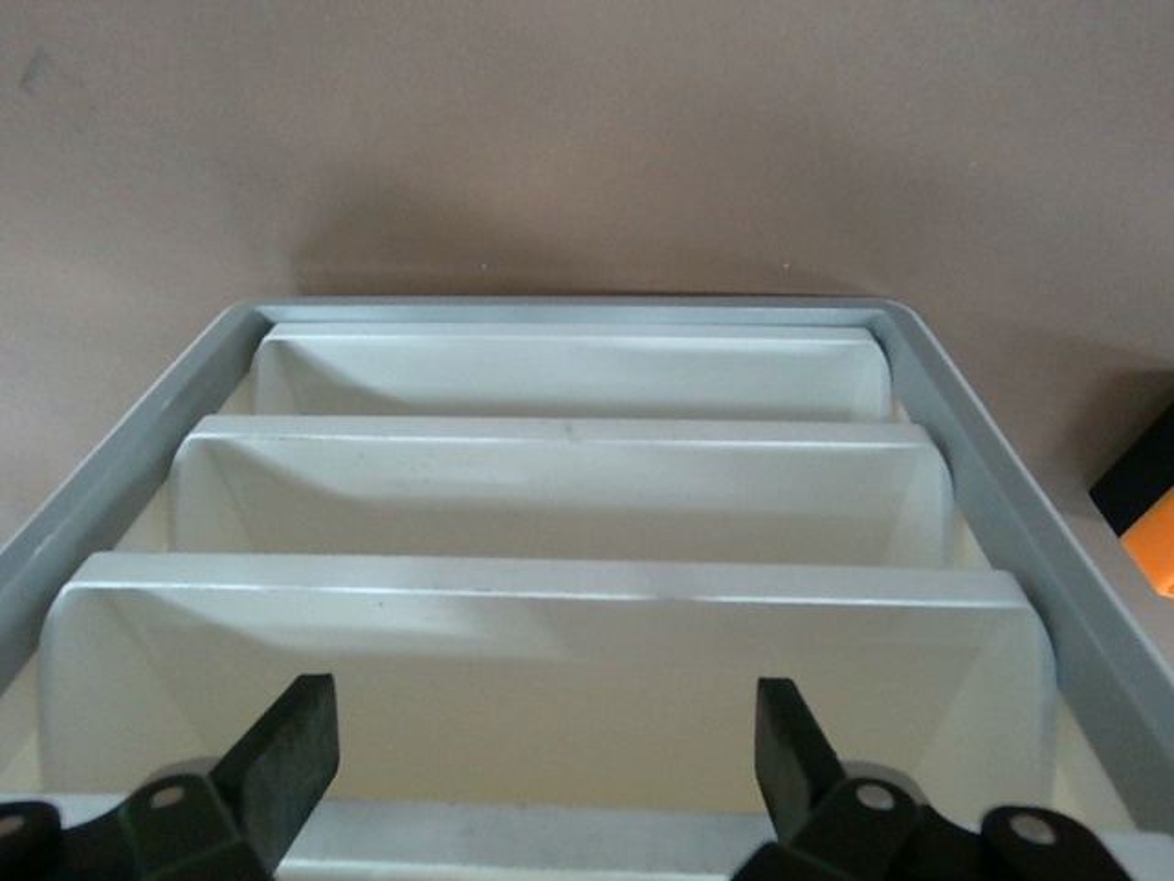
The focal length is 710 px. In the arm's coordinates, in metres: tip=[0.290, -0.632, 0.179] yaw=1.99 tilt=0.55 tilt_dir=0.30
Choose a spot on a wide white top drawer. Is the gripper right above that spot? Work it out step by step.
Wide white top drawer: at (551, 836)
Where the gripper would land: (559, 624)
Gap right in the picture ~ 0.004 m
Gap up in the picture ~ 0.007 m, ignoring height (the point only appears below the landing spot because of the viewpoint)
Picture right, in the arm's axes = (cos(yaw), sin(yaw)) = (cos(1.99), sin(1.99)) = (-0.407, 0.913)
Picture up, in the arm's axes = (-sin(yaw), cos(yaw)) = (-0.913, -0.407)
Move = gap right * picture right + gap up * picture up = 0.004 * (-0.407, 0.913) + 0.007 * (-0.913, -0.407) = (-0.008, 0.001) m
Target = tip + move = (0.290, -0.632) + (-0.008, 0.001) = (0.282, -0.631) m
Distance to move = sqrt((-0.008)**2 + 0.001**2) = 0.008 m
Lined up (within 0.02 m)? 0.008 < 0.02, so yes
